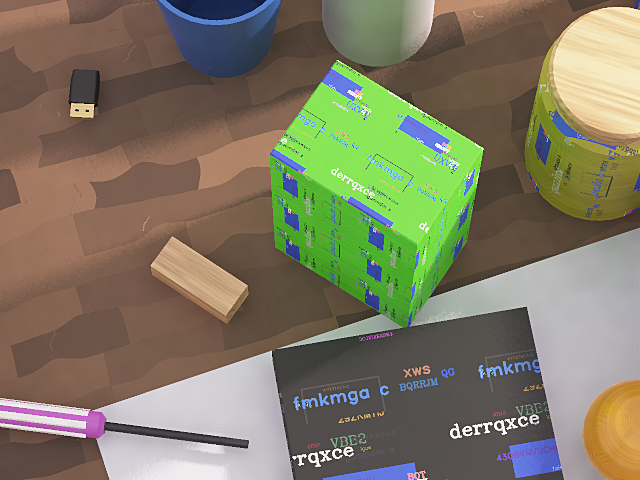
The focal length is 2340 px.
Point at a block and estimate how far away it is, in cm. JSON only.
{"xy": [199, 280], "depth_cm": 137.3}
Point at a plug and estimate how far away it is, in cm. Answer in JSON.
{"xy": [84, 93], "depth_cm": 142.2}
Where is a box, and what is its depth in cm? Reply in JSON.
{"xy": [373, 193], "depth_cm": 124.2}
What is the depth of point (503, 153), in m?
1.418
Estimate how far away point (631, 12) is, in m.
1.301
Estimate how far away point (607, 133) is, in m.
1.279
